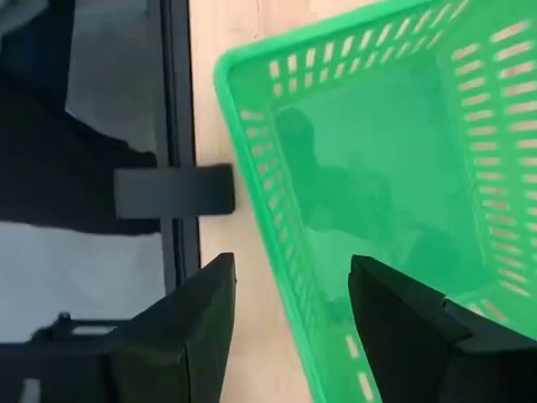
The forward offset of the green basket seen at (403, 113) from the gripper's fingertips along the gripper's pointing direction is 8.0 centimeters.
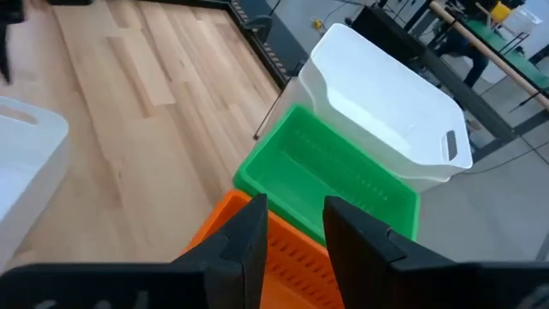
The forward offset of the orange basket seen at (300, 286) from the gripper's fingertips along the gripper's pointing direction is 7.6 centimeters.
